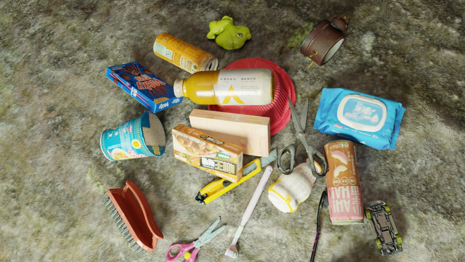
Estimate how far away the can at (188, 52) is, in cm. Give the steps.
Edge pixels: (155, 39), (216, 69)
Physical size across the line of sight ≈ 15.4 cm
Size in pixels = √((216 − 155)² + (69 − 39)²) = 68 px
Focal length ≈ 330 px
Depth = focal length × physical size ÷ size in pixels = 330 × 15.4 ÷ 68 = 74.7 cm
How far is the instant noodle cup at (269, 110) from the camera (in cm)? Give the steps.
Edge pixels: (224, 68), (296, 99)
Physical size across the line of sight ≈ 16.1 cm
Size in pixels = √((296 − 224)² + (99 − 68)²) = 78 px
Depth = focal length × physical size ÷ size in pixels = 330 × 16.1 ÷ 78 = 68.1 cm
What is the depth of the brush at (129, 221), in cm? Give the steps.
Edge pixels: (116, 188), (153, 250)
Physical size across the line of sight ≈ 14.3 cm
Size in pixels = √((153 − 116)² + (250 − 188)²) = 72 px
Depth = focal length × physical size ÷ size in pixels = 330 × 14.3 ÷ 72 = 65.5 cm
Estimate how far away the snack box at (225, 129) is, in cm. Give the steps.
Edge pixels: (191, 126), (270, 135)
Physical size across the line of sight ≈ 15.7 cm
Size in pixels = √((270 − 191)² + (135 − 126)²) = 80 px
Depth = focal length × physical size ÷ size in pixels = 330 × 15.7 ÷ 80 = 64.8 cm
